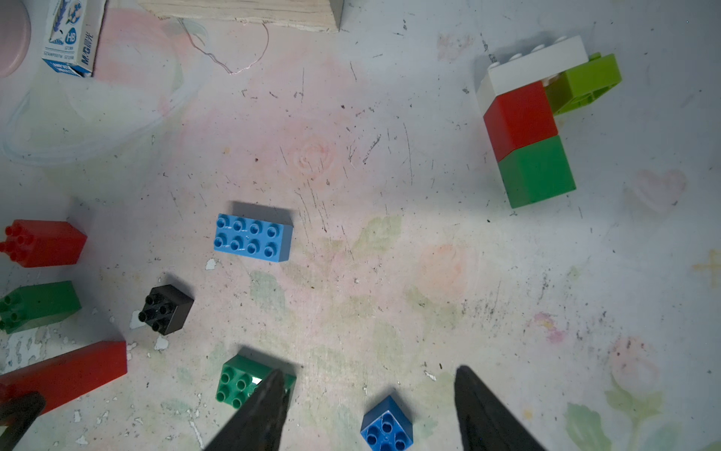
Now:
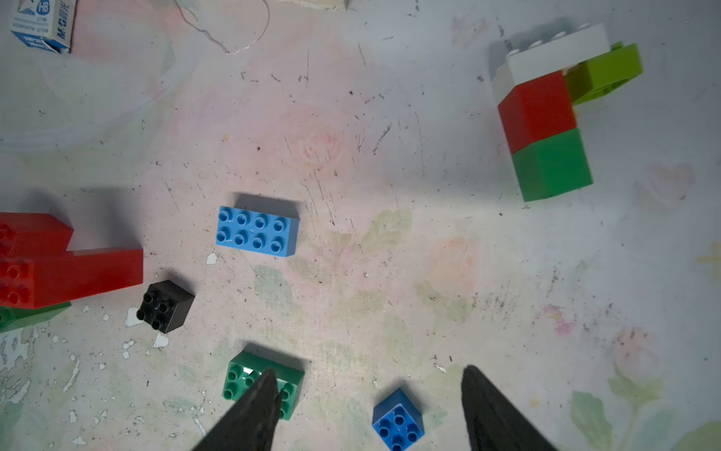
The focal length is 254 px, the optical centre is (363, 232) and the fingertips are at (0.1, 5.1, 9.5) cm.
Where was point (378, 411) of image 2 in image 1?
[368, 418]
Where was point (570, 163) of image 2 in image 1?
[553, 168]
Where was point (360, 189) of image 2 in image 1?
[351, 198]
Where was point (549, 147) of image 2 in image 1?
[532, 154]
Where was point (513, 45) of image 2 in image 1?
[496, 58]
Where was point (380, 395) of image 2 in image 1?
[370, 402]
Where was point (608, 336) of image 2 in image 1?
[603, 346]
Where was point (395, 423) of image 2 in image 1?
[383, 430]
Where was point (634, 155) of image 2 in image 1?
[621, 162]
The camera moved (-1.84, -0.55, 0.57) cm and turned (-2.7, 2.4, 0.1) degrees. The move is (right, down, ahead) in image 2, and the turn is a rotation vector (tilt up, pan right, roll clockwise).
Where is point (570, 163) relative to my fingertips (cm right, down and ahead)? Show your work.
Match in image 1: (553, 168)
Lens distortion: small
Corrected for the turn = (553, 168) rotated by (2.7, -2.4, -0.1) degrees = (539, 157)
Disparity in x = 539 - 570 = -31 px
Pixels from centre = 539 - 363 = 176 px
Depth = (focal length · move right - pixels from centre · move ahead) / disparity = (254 · (-1.84) - 176 · 0.57) / (-31) = (-467.36 - 100.32) / (-31) = -567.68 / (-31) = 18.3 cm
Right of the camera ≈ 14.9 cm
Down from the camera ≈ -4.7 cm
Offset = (right, down, depth) - fingertips = (14.9, -4.7, 18.3) - (0.1, 5.1, 9.5) = (14.8, -9.8, 8.8) cm
If I closed now, would that point be between the fingertips? no
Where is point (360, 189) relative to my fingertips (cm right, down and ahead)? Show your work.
Match in image 1: (351, 198)
Lens distortion: small
Corrected for the turn = (351, 198) rotated by (2.7, -2.4, -0.1) degrees = (340, 186)
Disparity in x = 340 - 360 = -20 px
Pixels from centre = 340 - 363 = -23 px
Depth = (focal length · move right - pixels from centre · move ahead) / disparity = (254 · (-1.84) - (-23) · 0.57) / (-20) = (-467.36 - (-13.11)) / (-20) = -454.25 / (-20) = 22.7 cm
Right of the camera ≈ -0.3 cm
Down from the camera ≈ -3.6 cm
Offset = (right, down, depth) - fingertips = (-0.3, -3.6, 22.7) - (0.1, 5.1, 9.5) = (-0.4, -8.7, 13.2) cm
If I closed now, would that point be between the fingertips? no
